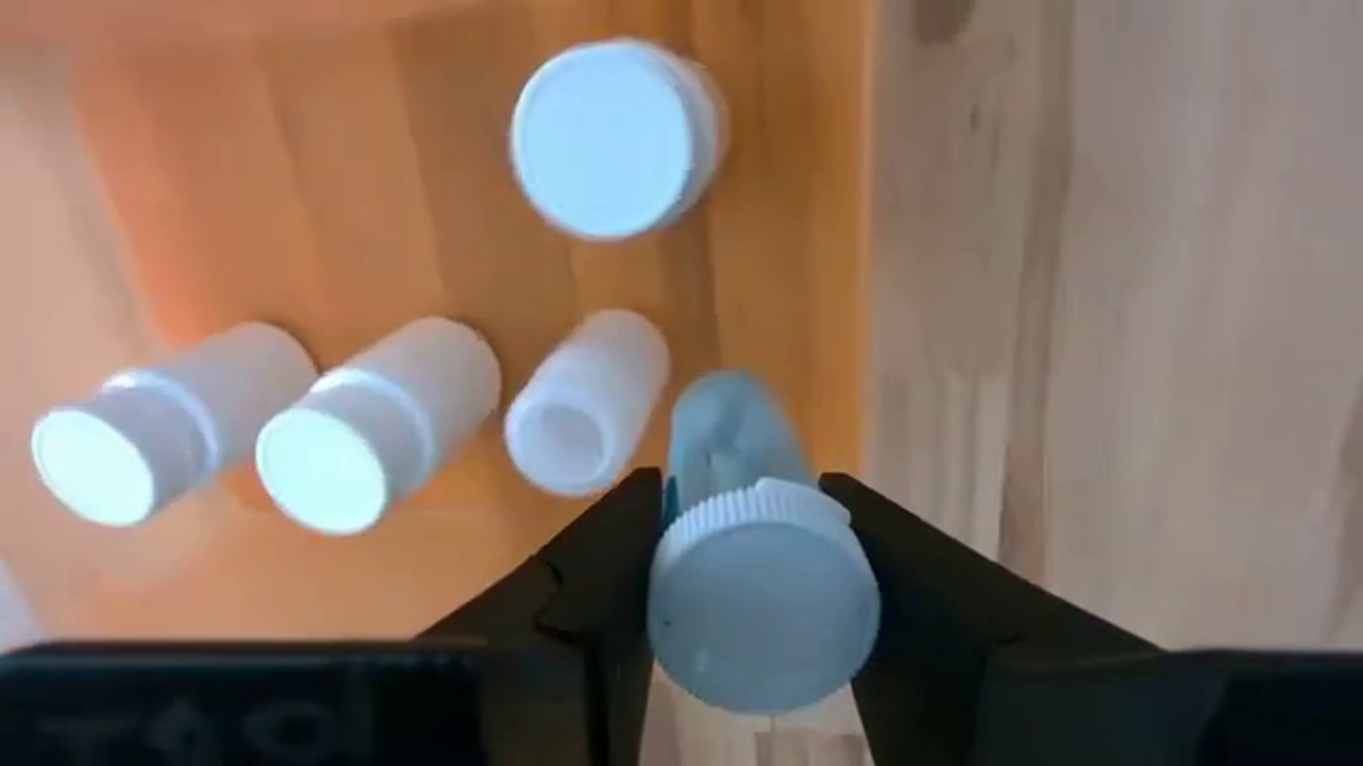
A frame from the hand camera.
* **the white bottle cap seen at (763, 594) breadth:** 1 in.
